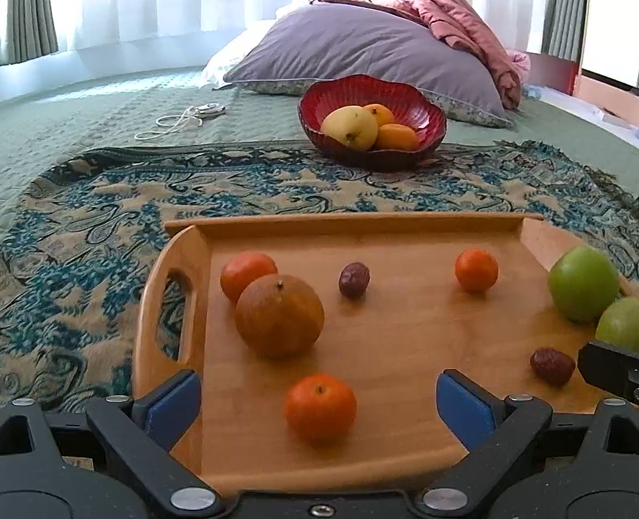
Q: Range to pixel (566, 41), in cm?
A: That's 144.0 cm.
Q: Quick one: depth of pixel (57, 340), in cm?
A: 25.5 cm.
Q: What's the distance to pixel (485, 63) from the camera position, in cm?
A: Depth: 96.4 cm.
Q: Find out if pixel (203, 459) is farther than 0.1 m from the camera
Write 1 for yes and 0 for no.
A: 1
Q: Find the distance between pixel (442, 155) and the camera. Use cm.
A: About 62.2 cm from the camera.
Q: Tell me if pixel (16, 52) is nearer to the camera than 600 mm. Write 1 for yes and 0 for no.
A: 0
